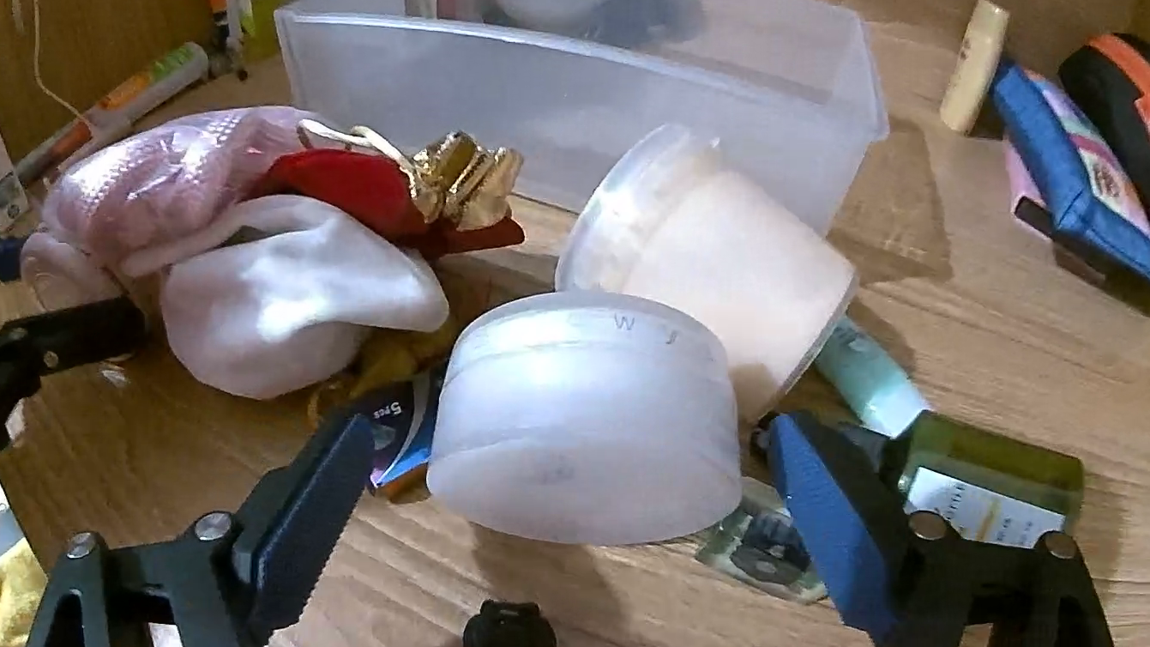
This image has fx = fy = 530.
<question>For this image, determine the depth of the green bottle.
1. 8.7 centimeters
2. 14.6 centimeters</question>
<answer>1. 8.7 centimeters</answer>
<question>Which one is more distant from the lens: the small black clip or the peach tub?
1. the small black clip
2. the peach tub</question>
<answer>2. the peach tub</answer>
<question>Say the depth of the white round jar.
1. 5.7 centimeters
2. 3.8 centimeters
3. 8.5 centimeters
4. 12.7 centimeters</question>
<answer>3. 8.5 centimeters</answer>
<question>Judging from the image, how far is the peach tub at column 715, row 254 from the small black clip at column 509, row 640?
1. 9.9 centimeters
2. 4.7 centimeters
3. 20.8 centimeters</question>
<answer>1. 9.9 centimeters</answer>
